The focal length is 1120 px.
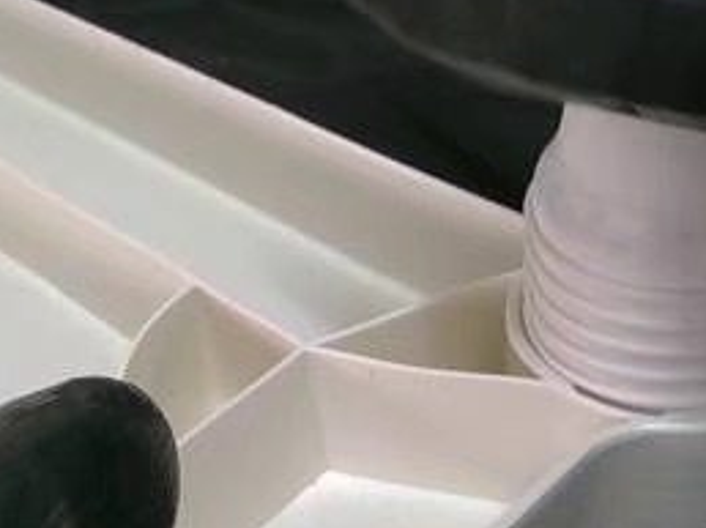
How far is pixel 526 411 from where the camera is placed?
0.187m

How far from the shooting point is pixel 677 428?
176 millimetres

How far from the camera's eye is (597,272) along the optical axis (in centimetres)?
16.9

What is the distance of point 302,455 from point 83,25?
16.5 cm

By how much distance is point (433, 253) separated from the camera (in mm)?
243

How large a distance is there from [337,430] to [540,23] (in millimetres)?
107

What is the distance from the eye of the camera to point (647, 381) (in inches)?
6.84

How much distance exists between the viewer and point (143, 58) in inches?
11.78

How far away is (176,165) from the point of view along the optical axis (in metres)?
0.302

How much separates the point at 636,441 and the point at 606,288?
0.027 metres

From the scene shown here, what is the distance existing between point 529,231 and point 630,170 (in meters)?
0.029

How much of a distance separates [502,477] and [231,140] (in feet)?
0.407

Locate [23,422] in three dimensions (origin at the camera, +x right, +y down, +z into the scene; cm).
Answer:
(-2.5, 1.2, 8.5)

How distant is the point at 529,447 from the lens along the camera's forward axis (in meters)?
0.190

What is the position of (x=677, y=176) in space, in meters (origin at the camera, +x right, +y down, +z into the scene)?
(0.045, -0.012, 0.154)

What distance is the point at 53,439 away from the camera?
0.276ft

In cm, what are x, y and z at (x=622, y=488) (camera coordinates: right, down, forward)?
(4.6, 3.8, 18.4)
